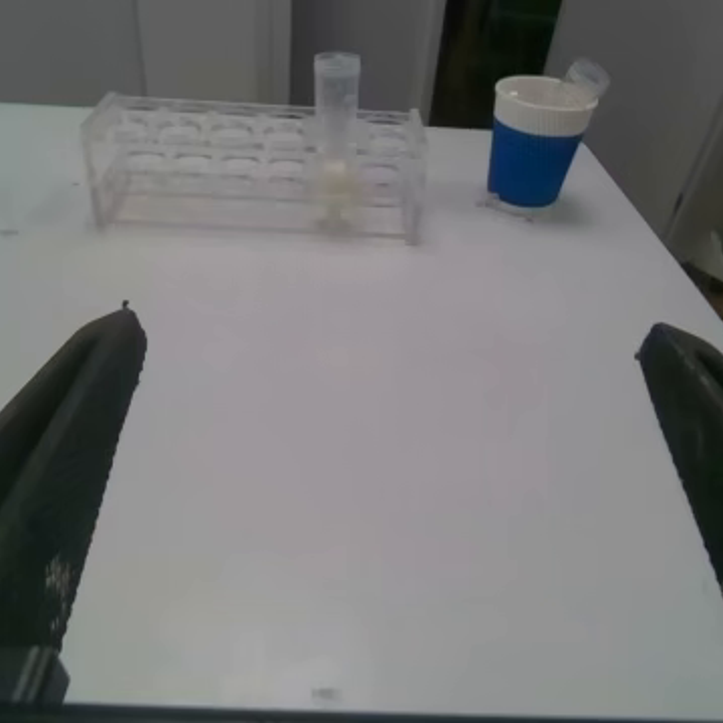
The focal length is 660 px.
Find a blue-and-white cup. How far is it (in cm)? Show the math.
Position in the image: (546, 105)
Edges: (536, 206), (548, 77)
Size in the image = sqrt((548 - 536)^2 + (206 - 77)^2) = 130 px
Actual size ≈ 10.0 cm
Distance = focal length * actual size / size in the image = 660 * 10.0 / 130 = 50.8 cm
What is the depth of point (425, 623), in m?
0.26
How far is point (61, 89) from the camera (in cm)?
134.9
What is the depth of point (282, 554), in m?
0.28
